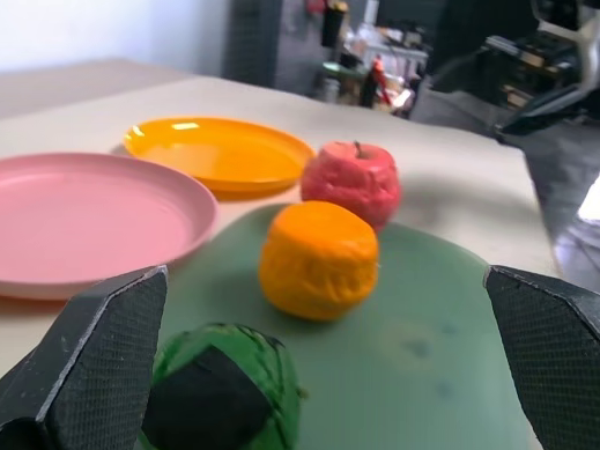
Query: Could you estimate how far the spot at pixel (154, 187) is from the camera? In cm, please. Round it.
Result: 39
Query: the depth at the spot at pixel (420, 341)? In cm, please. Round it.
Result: 27
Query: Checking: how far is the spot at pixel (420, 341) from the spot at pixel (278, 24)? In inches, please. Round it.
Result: 42
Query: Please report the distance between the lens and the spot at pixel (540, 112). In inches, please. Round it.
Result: 14
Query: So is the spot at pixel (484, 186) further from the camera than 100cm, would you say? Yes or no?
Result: no
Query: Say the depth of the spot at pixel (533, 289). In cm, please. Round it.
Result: 8
